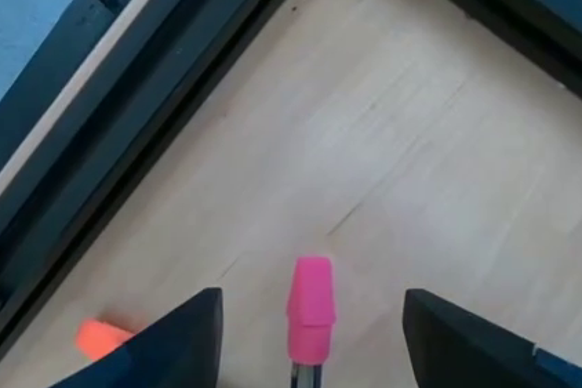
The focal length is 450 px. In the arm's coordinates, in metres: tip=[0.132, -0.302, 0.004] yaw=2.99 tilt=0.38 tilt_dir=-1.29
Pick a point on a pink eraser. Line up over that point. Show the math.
Pink eraser: at (309, 309)
Where the gripper would land: (321, 304)
Offset right in the picture ≈ -0.002 m
Offset up in the picture ≈ -0.001 m
Picture right, in the arm's axes = (cos(yaw), sin(yaw)) = (cos(2.99), sin(2.99)) = (-0.989, 0.151)
Picture up, in the arm's axes = (-sin(yaw), cos(yaw)) = (-0.151, -0.989)
Move = offset right × picture right + offset up × picture up = -0.002 × (-0.989, 0.151) + (-0.001) × (-0.151, -0.989) = (0.002, 0.001) m
Goal = tip + move = (0.132, -0.302) + (0.002, 0.001) = (0.134, -0.301) m
Distance to move = √(0.002² + 0.001²) = 0.002 m
Lined up before moving (within 0.02 m)? 0.002 < 0.02, so yes
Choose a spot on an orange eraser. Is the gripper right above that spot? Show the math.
Orange eraser: at (101, 337)
Where the gripper would land: (321, 304)
Offset right in the picture ≈ -0.063 m
Offset up in the picture ≈ -0.014 m
Picture right, in the arm's axes = (cos(yaw), sin(yaw)) = (cos(2.99), sin(2.99)) = (-0.989, 0.151)
Picture up, in the arm's axes = (-sin(yaw), cos(yaw)) = (-0.151, -0.989)
Move = offset right × picture right + offset up × picture up = -0.063 × (-0.989, 0.151) + (-0.014) × (-0.151, -0.989) = (0.064, 0.004) m
Goal = tip + move = (0.132, -0.302) + (0.064, 0.004) = (0.196, -0.298) m
Distance to move = √(0.064² + 0.004²) = 0.064 m
Lined up (within 0.02 m)? 0.064 ≥ 0.02, so no
